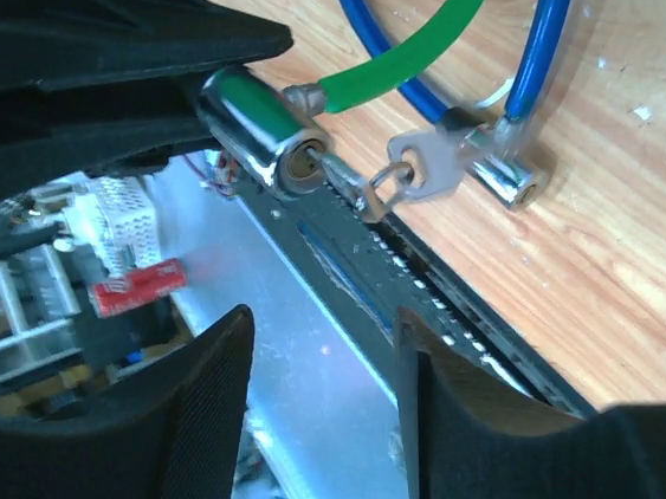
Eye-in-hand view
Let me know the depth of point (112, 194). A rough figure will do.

approx. 0.93 meters

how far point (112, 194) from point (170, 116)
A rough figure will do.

approx. 0.85 meters

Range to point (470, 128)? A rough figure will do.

approx. 0.25 meters

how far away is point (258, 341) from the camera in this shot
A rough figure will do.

approx. 0.67 meters

